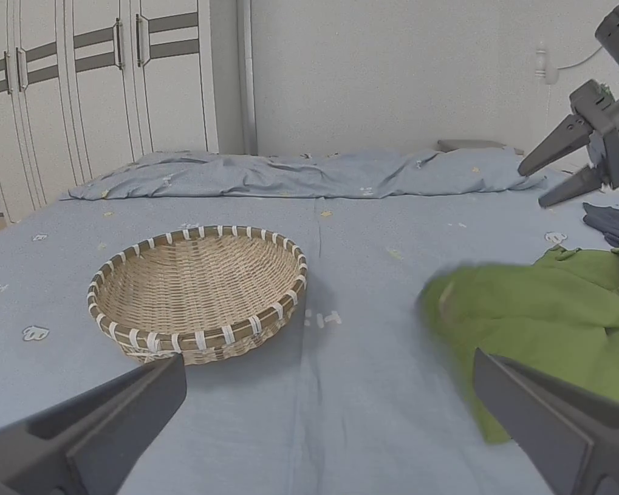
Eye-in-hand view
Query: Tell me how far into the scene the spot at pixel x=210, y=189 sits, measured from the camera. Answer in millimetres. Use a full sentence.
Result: Seen from the camera, the spot at pixel x=210, y=189 lies at a depth of 893 millimetres.
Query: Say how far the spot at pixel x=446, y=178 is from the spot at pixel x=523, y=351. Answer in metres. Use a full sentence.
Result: The segment joining the spot at pixel x=446, y=178 and the spot at pixel x=523, y=351 has a length of 0.700 metres.
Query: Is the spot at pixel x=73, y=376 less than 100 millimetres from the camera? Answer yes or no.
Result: no
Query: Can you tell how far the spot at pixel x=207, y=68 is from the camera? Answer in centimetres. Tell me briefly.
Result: The spot at pixel x=207, y=68 sits 120.4 centimetres from the camera.
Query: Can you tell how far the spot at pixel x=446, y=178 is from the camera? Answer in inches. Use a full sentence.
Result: Measured from the camera, the spot at pixel x=446, y=178 is 34.6 inches away.
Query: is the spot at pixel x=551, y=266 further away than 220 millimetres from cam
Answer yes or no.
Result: yes
